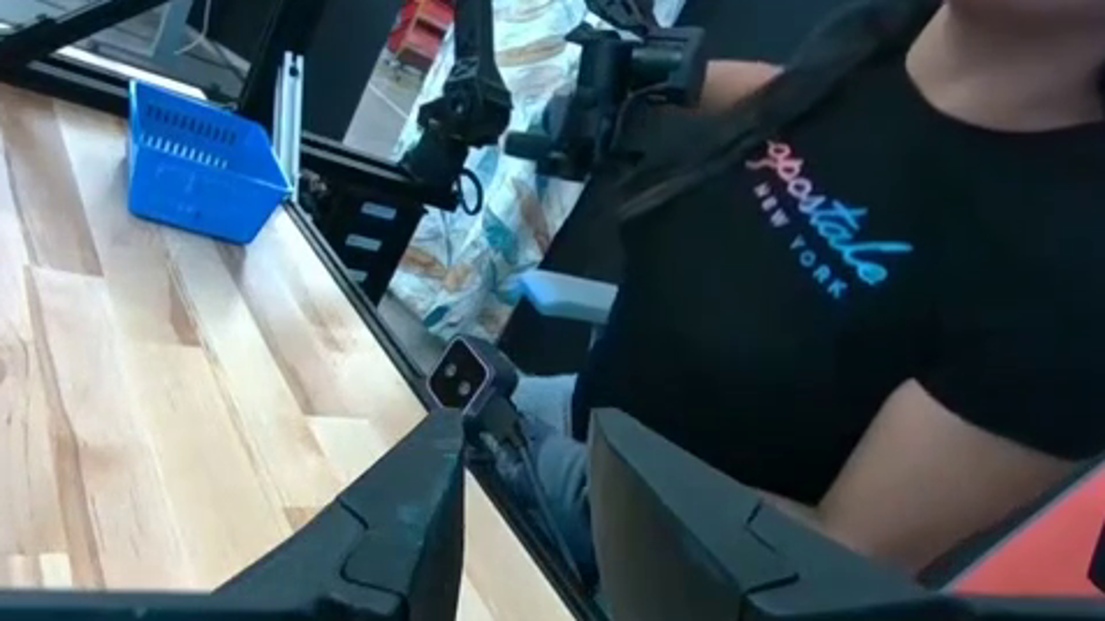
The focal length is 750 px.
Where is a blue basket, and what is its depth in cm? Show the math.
Location: (207, 186)
Endpoints: (128, 146), (289, 191)
Size in the image = √((289 - 128)² + (191 - 146)²) = 167 px
True size ≈ 11.1 cm
Distance from the camera = focal length · true size / size in the image = 750 · 11.1 / 167 = 49.9 cm
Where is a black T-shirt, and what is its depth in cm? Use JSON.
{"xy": [920, 249], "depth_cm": 43.3}
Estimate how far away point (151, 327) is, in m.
0.427
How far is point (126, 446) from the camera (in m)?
0.339
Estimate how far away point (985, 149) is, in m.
0.429
